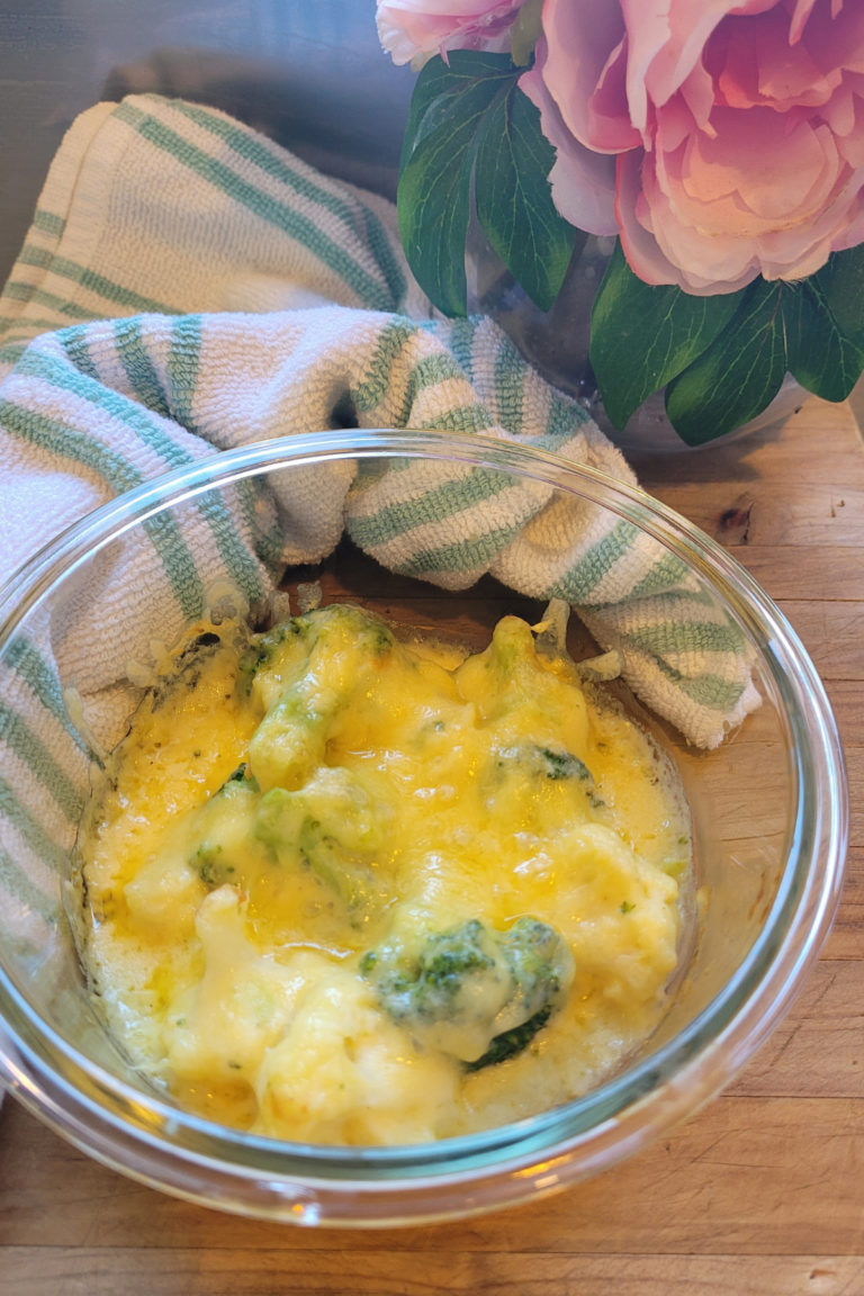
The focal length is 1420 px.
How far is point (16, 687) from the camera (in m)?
0.337
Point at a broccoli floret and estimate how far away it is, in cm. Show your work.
Pixel: (474, 988)
Edge pixels: (378, 996), (570, 980)
Apparent size = sqrt((570 - 378)^2 + (996 - 980)^2) = 193 px
True size: about 4.1 cm
Distance = focal length * true size / apparent size = 1420 * 4.1 / 193 = 30.2 cm
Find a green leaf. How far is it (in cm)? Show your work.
Pixel: (446, 170)
Edge pixels: (428, 295), (464, 51)
Apparent size = sqrt((464 - 428)^2 + (295 - 51)^2) = 247 px
True size: about 6.2 cm
Distance = focal length * true size / apparent size = 1420 * 6.2 / 247 = 35.6 cm
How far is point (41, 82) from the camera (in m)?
0.436
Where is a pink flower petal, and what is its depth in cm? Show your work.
Pixel: (574, 162)
Edge pixels: (538, 43), (602, 232)
Apparent size = sqrt((602 - 538)^2 + (232 - 43)^2) = 200 px
True size: about 4.6 cm
Distance = focal length * true size / apparent size = 1420 * 4.6 / 200 = 32.7 cm
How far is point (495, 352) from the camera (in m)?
0.387
